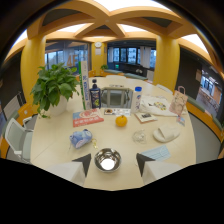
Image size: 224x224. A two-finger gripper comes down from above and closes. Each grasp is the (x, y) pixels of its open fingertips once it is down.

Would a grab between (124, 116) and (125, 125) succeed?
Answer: Yes

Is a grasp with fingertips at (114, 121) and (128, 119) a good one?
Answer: Yes

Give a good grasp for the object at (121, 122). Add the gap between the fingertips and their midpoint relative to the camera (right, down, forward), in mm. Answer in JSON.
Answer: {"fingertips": [[114, 121], [128, 120]], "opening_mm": 87, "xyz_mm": [59, 51, 531]}

